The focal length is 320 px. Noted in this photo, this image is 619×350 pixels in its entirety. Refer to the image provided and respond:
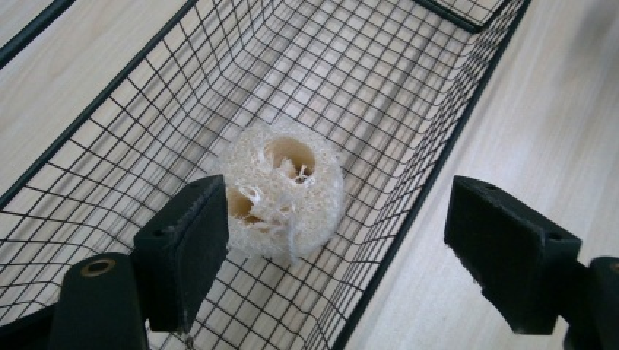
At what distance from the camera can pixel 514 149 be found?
23.2 centimetres

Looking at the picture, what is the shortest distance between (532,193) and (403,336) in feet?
0.445

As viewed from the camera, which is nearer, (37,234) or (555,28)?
(37,234)

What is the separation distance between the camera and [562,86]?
247 millimetres

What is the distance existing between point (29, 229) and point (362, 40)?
0.863 feet

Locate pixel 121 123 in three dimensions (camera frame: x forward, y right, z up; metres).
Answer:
(0.218, -0.130, 0.036)

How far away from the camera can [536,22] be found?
0.856 ft

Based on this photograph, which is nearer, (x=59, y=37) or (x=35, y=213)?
(x=35, y=213)

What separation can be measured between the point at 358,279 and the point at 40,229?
0.204 m

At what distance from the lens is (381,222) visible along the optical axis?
0.694 feet

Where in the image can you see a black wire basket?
(409, 110)

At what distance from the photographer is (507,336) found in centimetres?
19.9

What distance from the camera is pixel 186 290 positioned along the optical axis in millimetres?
68

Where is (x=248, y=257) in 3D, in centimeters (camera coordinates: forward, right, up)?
(20.1, -3.9, -5.2)

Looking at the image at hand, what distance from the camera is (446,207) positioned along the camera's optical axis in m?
0.218

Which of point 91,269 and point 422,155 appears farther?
point 422,155

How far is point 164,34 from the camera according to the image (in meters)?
0.157

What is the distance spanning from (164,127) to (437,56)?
0.208 m
